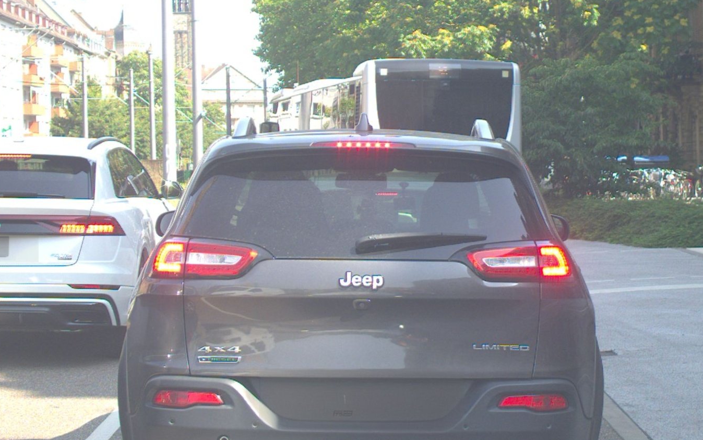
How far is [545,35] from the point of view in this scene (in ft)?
216

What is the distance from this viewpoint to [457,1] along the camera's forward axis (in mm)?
67681

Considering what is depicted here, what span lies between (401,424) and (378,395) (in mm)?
138

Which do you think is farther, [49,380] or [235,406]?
[49,380]

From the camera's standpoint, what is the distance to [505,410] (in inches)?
244

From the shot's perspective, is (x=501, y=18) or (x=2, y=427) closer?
(x=2, y=427)

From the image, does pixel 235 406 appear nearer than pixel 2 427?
Yes

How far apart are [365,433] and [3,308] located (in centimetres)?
672

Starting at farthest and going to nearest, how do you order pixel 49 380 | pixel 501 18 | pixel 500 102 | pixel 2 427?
1. pixel 501 18
2. pixel 500 102
3. pixel 49 380
4. pixel 2 427

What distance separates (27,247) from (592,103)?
2336cm

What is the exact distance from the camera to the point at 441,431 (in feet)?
20.4

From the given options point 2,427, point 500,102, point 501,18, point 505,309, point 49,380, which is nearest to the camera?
point 505,309

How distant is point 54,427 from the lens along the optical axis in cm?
1017

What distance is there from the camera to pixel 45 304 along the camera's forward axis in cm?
1248

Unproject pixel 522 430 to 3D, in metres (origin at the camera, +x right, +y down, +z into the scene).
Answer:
(0.60, 0.73, 6.24)

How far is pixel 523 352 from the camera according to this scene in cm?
624

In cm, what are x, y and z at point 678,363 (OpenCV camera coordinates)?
(239, 104, 1308)

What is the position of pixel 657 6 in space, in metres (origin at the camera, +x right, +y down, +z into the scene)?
(10.81, -7.46, 62.83)

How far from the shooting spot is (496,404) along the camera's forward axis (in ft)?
20.5

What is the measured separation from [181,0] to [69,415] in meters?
34.9

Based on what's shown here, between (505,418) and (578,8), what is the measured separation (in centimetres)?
6168

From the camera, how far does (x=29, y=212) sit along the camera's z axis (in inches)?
496

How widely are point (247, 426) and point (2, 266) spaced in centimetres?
665
